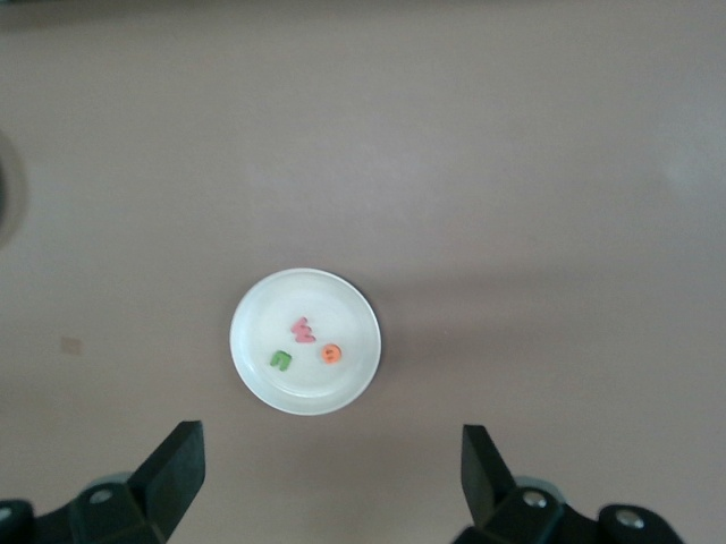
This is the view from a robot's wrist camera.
Lateral offset, tool tip to the beige plate at (305, 340)? -> Left by 67mm
How far in front of the tool tip does the beige plate at (305, 340) sit along the gripper's pointing direction, ignoring sideways offset? -> 427mm
